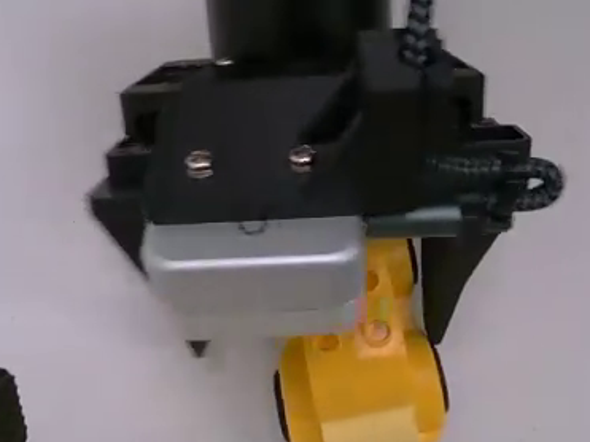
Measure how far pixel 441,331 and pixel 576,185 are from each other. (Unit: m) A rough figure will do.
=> 0.10 m.
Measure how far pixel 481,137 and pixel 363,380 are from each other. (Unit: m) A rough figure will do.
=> 0.09 m.
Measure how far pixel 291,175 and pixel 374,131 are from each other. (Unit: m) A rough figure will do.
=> 0.02 m.
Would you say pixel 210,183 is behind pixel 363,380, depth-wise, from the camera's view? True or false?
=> False.
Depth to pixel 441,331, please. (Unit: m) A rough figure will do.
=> 0.22 m.
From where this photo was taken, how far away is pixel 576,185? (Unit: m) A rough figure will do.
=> 0.26 m.
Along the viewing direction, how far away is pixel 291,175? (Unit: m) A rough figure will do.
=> 0.12 m.
